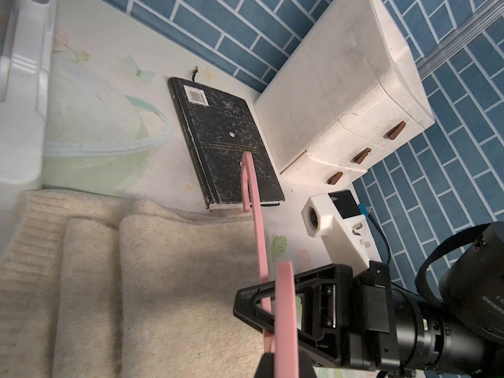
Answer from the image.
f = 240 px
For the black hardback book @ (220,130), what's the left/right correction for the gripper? Left: 10.4 centimetres
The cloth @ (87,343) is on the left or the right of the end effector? Left
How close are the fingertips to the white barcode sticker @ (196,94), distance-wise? 41.3 centimetres
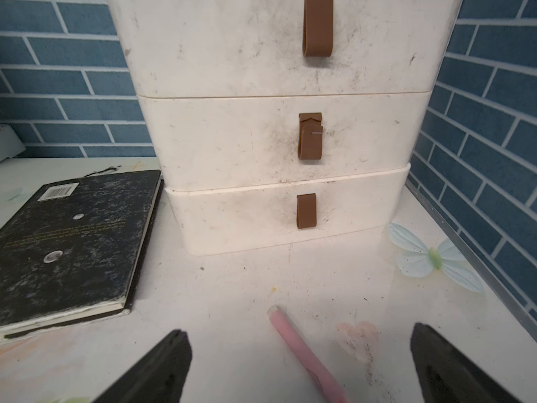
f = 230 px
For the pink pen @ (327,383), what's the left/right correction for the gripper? Right: 2.3 centimetres
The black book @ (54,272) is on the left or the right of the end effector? Left
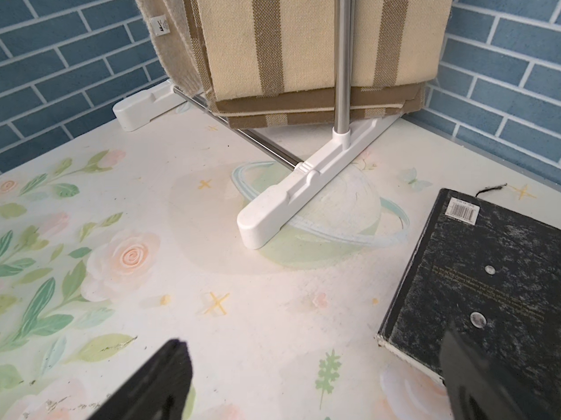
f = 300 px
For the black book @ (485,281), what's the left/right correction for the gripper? Right: 18.8 centimetres
